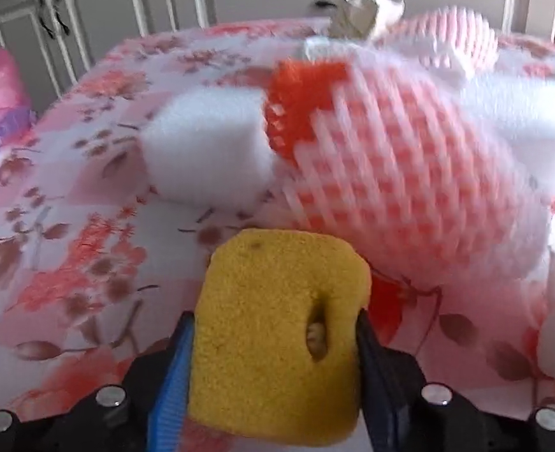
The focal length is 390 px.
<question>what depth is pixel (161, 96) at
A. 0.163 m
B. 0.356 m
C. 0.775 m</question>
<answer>B. 0.356 m</answer>
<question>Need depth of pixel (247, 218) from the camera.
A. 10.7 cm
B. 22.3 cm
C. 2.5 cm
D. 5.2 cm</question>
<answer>B. 22.3 cm</answer>
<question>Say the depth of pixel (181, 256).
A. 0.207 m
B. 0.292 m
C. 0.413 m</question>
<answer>A. 0.207 m</answer>
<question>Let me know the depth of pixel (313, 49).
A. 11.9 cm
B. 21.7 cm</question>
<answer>B. 21.7 cm</answer>
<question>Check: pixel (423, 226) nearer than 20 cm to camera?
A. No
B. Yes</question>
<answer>B. Yes</answer>
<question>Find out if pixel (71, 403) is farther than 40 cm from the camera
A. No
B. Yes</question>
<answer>A. No</answer>
